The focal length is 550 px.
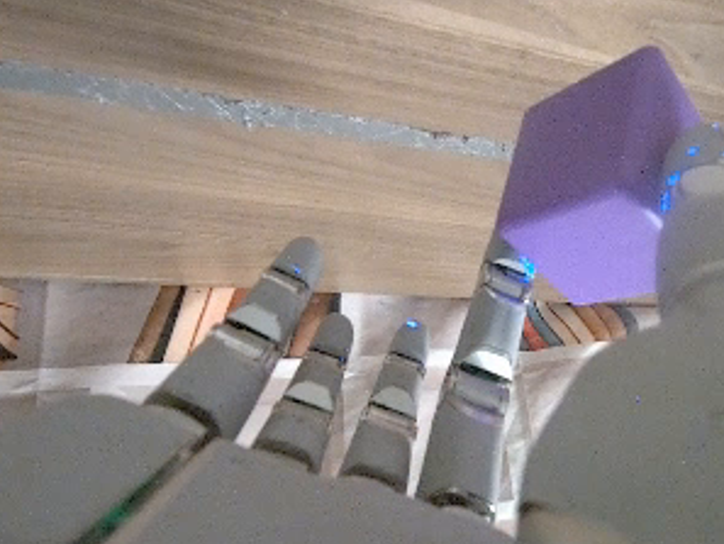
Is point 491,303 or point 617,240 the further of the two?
point 491,303

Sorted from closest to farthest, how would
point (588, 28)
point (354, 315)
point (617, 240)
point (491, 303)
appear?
point (617, 240) < point (491, 303) < point (588, 28) < point (354, 315)

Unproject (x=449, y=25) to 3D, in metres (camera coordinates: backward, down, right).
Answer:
(-0.233, -0.091, 0.038)

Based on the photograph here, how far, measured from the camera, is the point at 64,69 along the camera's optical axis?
0.257 m

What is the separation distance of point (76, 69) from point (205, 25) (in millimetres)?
62

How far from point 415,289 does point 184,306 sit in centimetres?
20.9

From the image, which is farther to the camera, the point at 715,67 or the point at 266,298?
the point at 715,67

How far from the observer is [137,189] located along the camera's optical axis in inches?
13.71

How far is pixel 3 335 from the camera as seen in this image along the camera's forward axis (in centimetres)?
46.7

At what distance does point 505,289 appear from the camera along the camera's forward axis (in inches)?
5.73

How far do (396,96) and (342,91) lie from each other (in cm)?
2.5

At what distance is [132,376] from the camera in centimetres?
47.3

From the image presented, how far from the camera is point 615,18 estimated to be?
0.747ft

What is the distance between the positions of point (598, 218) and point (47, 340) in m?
0.465

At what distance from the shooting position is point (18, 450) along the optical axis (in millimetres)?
68

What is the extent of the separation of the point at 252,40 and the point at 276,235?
18.1 cm

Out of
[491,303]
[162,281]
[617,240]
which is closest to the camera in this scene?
[617,240]

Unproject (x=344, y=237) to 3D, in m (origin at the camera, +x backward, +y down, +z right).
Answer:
(-0.418, -0.022, -0.010)

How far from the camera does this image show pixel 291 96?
0.273 m

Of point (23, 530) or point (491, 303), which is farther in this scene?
point (491, 303)

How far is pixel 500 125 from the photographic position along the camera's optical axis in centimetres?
29.5

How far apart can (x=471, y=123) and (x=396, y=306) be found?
28.2cm

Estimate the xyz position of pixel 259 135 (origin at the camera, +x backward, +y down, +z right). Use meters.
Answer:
(-0.302, -0.063, -0.050)
